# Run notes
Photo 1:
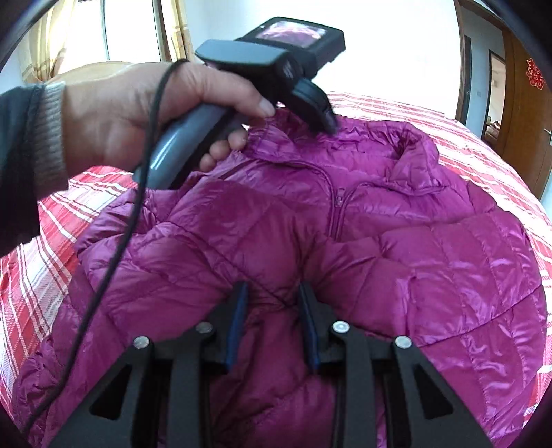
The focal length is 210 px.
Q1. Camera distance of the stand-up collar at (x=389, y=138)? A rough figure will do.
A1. 22 cm

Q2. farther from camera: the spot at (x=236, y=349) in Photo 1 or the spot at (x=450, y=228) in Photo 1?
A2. The spot at (x=450, y=228) in Photo 1

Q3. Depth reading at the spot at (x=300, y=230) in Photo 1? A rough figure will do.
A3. 14 cm

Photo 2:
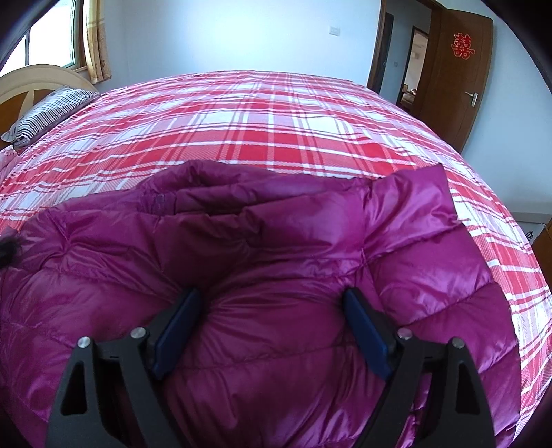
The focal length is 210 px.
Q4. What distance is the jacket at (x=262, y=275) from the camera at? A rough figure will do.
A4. 11 cm

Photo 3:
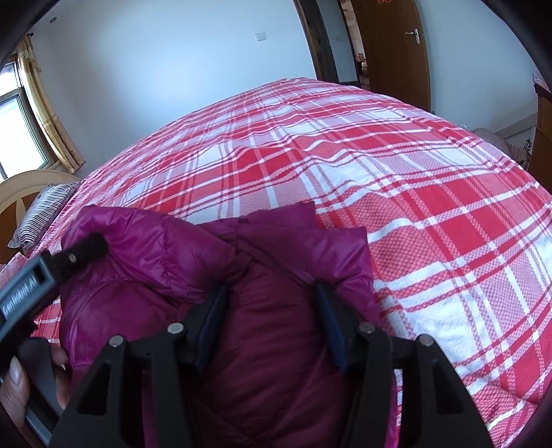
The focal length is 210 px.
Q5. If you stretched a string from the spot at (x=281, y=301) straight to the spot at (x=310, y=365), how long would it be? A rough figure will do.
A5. 4 cm

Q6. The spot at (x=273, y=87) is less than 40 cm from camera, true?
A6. No

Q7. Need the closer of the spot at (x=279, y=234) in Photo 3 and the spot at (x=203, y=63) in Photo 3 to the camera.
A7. The spot at (x=279, y=234) in Photo 3

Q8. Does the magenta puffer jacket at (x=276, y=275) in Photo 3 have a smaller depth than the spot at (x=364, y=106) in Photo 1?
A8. Yes

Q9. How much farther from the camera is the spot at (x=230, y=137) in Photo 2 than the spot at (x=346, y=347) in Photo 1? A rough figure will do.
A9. 18 cm

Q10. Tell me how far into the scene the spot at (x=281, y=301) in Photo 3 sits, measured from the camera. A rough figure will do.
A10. 11 cm

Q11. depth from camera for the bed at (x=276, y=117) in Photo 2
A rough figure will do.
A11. 30 cm

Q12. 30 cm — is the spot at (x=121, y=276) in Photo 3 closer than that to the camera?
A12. Yes

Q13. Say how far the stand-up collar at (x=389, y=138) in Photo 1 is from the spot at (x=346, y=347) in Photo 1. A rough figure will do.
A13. 27 cm

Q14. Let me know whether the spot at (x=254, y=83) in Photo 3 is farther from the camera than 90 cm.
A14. Yes

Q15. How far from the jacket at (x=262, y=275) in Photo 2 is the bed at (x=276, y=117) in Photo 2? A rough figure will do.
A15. 29 cm

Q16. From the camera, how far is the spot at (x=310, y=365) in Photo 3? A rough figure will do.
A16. 8 cm

